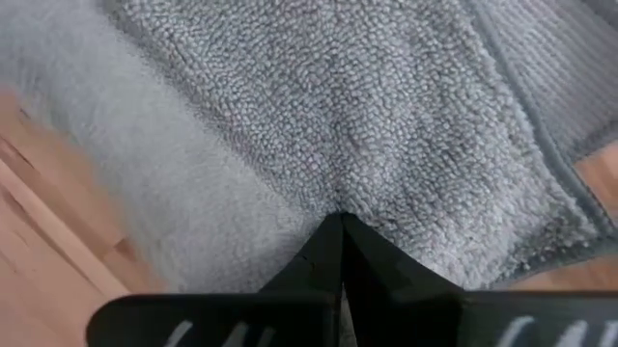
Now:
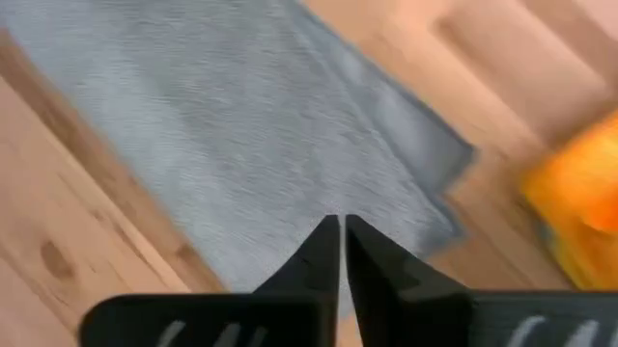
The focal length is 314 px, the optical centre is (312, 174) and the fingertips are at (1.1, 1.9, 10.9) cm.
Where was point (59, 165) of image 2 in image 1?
out of view
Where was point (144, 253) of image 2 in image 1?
[61, 245]
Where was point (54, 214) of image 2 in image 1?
out of view
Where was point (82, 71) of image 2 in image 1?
out of view
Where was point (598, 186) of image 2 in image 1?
out of view
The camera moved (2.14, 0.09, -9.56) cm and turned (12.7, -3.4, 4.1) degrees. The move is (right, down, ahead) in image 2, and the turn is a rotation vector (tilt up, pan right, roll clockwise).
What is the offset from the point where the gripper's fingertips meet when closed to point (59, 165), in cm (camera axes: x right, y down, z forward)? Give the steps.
Same point in image 1: out of view, so can't triangulate
Depth ≈ 22.0 cm
Right of the camera ≈ -18.0 cm
Down from the camera ≈ -0.7 cm
Offset = (right, down, depth) - fingertips = (-18.0, -0.7, 22.0) - (1.1, 1.9, 10.9) = (-19.1, -2.6, 11.1) cm
Is that point where the fingertips would close? no
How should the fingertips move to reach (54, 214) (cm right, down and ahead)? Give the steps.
Same point in image 1: out of view, so can't triangulate
Depth ≈ 22.2 cm
Right of the camera ≈ -18.5 cm
Down from the camera ≈ 2.9 cm
Offset = (right, down, depth) - fingertips = (-18.5, 2.9, 22.2) - (1.1, 1.9, 10.9) = (-19.6, 1.0, 11.3) cm
Is that point where the fingertips would close? no
